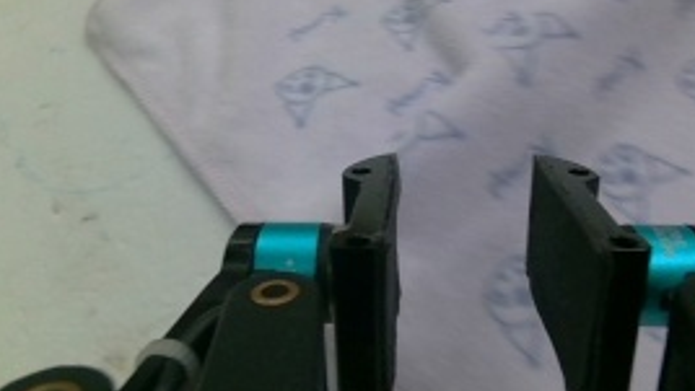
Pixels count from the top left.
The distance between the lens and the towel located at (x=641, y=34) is 8.0 in.
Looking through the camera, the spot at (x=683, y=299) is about 2.6 in away.
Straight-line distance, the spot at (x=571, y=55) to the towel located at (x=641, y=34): 1.2 in.
